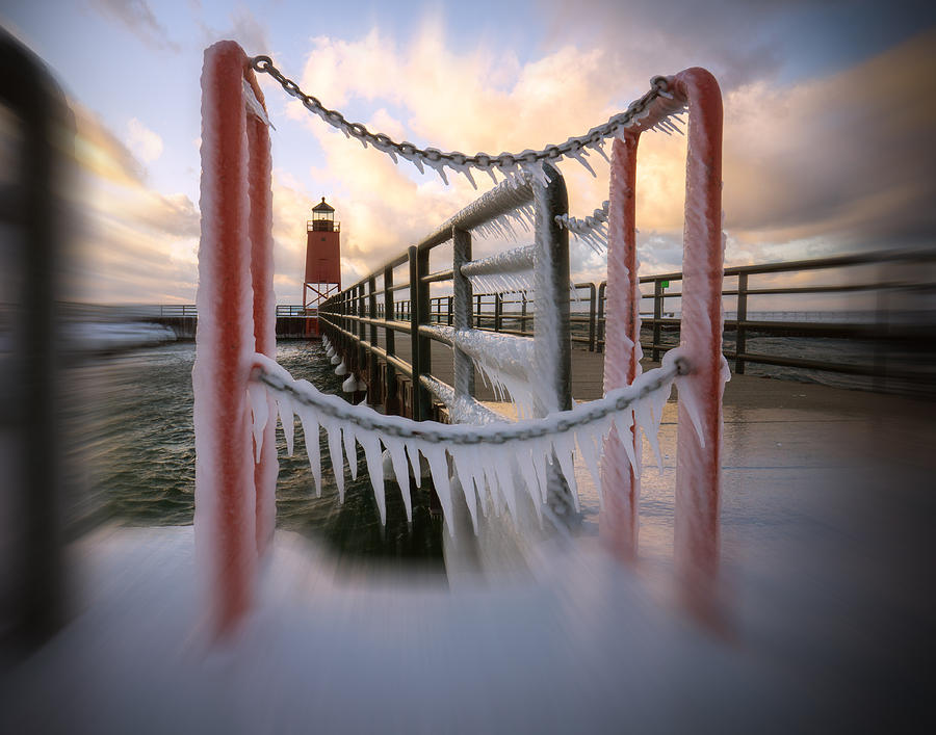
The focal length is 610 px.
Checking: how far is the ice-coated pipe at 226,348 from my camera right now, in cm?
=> Roughly 102.0 centimetres.
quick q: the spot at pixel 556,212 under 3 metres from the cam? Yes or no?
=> Yes.
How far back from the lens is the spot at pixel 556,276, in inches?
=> Roughly 53.2 inches.
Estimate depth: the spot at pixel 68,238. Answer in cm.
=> Roughly 106.6 centimetres.
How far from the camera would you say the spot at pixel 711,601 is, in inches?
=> Roughly 44.5 inches.
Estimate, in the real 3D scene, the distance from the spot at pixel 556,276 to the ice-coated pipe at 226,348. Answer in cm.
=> Roughly 71.2 centimetres.
